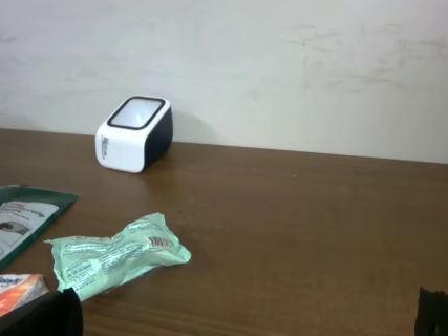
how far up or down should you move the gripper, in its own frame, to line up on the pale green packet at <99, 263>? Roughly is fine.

For the arm to point straight at the pale green packet at <99, 263>, its up/down shift in the gripper frame is 11 centimeters down.

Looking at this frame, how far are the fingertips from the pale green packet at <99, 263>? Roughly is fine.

The fingertips are 24 centimeters from the pale green packet at <99, 263>.

